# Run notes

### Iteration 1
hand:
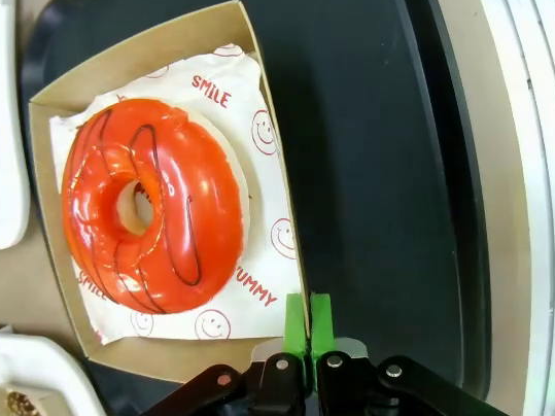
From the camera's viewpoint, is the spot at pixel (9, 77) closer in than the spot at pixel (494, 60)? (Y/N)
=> N.
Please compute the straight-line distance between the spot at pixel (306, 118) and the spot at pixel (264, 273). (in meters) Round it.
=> 0.08
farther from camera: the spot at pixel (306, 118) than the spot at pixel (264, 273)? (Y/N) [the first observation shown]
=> Y.

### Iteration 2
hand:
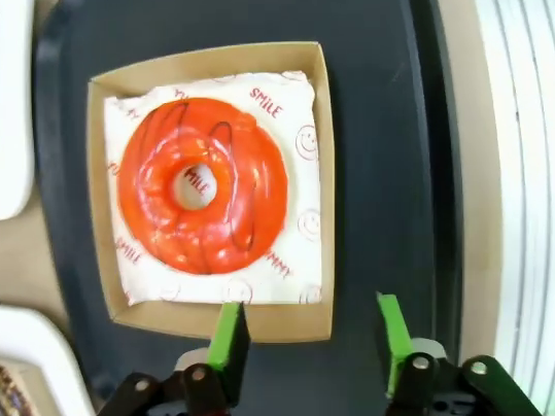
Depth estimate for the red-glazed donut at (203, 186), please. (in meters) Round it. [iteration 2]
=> 0.20
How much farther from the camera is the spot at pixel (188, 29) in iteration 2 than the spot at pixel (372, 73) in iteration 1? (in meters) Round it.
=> 0.03
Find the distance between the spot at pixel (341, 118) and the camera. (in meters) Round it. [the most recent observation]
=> 0.20
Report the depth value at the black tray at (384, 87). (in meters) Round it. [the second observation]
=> 0.19
